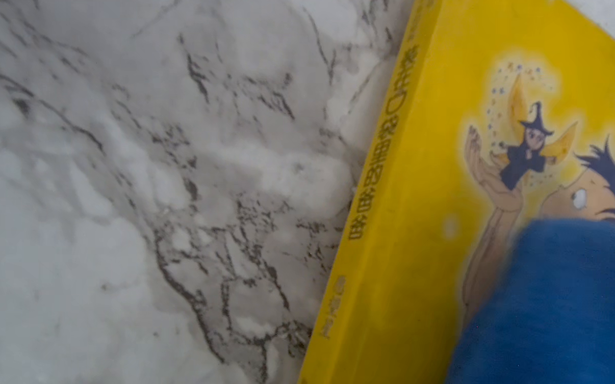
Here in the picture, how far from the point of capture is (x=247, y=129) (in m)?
0.099

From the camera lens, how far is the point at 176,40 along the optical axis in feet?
0.307

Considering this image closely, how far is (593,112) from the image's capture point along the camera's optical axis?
0.412 ft

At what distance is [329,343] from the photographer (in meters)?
0.088

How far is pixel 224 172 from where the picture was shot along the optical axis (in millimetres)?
96

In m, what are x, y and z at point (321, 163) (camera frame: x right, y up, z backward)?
(0.004, 0.008, -0.107)

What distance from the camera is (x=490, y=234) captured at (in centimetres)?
10.5

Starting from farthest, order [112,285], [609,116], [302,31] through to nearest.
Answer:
1. [609,116]
2. [302,31]
3. [112,285]

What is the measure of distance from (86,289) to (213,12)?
75 mm

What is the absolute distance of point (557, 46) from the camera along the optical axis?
12.1 cm

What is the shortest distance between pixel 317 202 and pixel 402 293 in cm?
3.5

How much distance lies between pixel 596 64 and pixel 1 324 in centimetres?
19.3

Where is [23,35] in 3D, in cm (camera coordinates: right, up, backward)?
(-6.4, 3.3, -8.1)

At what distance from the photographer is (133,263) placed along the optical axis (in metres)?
0.085

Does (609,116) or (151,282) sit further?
(609,116)

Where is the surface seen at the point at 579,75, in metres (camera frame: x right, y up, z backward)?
(0.094, 0.037, -0.124)

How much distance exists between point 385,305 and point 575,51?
0.352 ft

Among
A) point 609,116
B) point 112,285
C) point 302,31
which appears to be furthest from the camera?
point 609,116

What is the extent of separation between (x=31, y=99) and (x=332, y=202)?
0.080 metres

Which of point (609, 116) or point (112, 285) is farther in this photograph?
point (609, 116)

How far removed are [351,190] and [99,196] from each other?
0.071 m

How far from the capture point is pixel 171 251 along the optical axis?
0.292 ft
